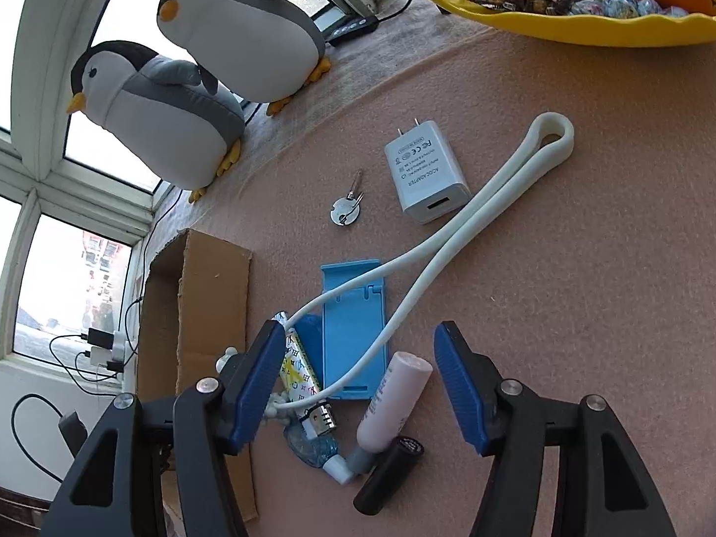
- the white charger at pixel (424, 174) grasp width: 1.4 in
